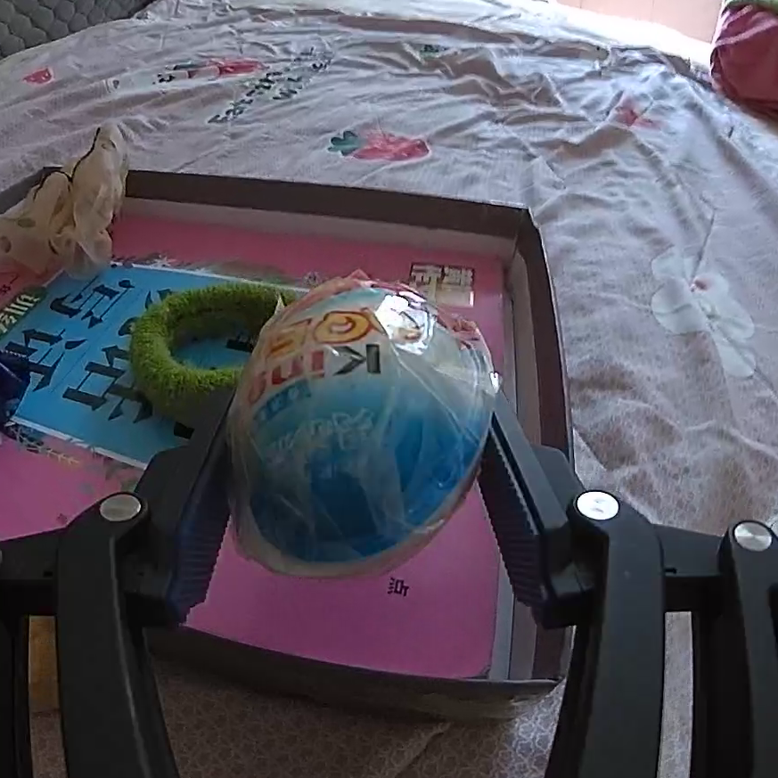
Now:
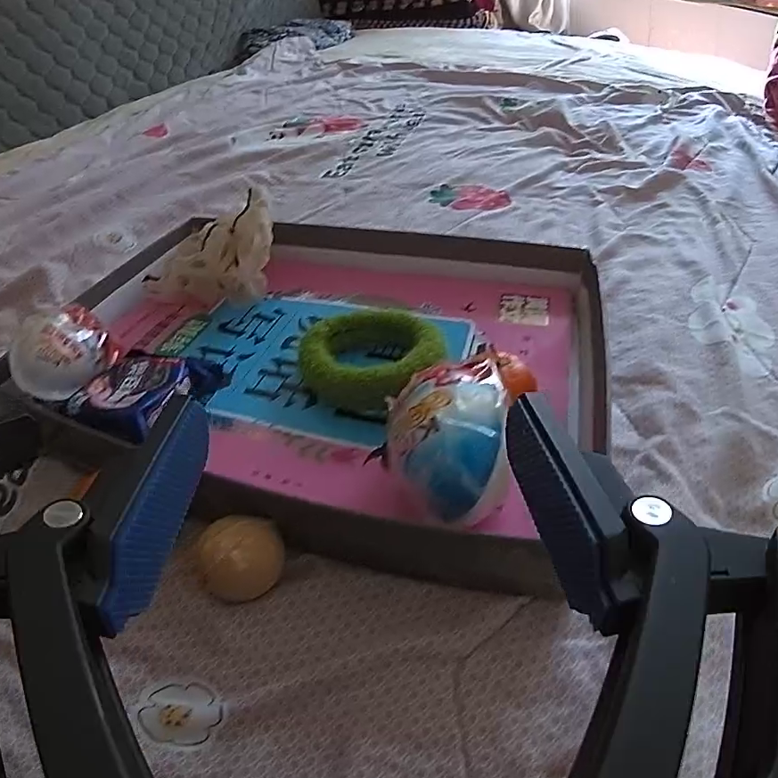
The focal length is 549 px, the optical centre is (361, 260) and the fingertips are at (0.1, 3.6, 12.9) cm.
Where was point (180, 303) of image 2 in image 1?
[12, 272]
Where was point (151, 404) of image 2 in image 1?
out of view
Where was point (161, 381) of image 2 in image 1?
out of view
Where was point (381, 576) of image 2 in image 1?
[228, 689]
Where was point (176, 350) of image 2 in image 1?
out of view
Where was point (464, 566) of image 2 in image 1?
[348, 694]
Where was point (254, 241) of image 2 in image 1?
[98, 192]
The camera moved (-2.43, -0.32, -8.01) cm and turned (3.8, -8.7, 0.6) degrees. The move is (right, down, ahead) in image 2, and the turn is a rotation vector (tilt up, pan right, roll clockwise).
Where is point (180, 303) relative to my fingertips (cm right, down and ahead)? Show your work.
Same point in image 1: (12, 272)
Lens distortion: too large to triangulate
Depth: about 36.5 cm
Right of the camera: about -12.6 cm
Down from the camera: about 3.0 cm
Offset = (right, down, depth) - fingertips = (-12.6, 3.0, 36.5) - (0.1, 3.6, 12.9) = (-12.7, -0.6, 23.6) cm
Would closing now pinch that exact spot? no
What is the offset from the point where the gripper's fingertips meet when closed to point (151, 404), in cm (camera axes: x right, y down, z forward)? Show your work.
Same point in image 1: out of view, so can't triangulate
Depth: about 22.8 cm
Right of the camera: about -9.4 cm
Down from the camera: about 6.5 cm
Offset = (right, down, depth) - fingertips = (-9.4, 6.5, 22.8) - (0.1, 3.6, 12.9) = (-9.5, 2.9, 9.9) cm
Would closing now pinch that exact spot? no
